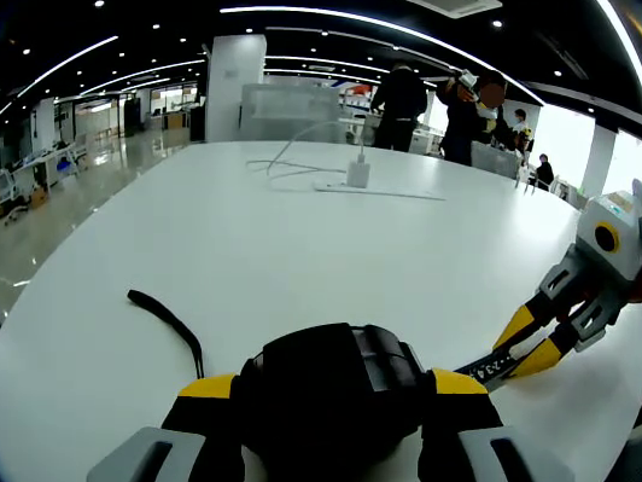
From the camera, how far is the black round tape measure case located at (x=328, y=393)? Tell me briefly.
Its depth is about 7.2 cm.
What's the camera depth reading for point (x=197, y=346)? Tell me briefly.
That's 16.4 cm.
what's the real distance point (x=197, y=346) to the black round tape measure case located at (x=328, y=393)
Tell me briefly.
Around 13.6 cm.
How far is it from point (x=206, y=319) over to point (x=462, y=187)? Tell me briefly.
Just about 78.8 cm.
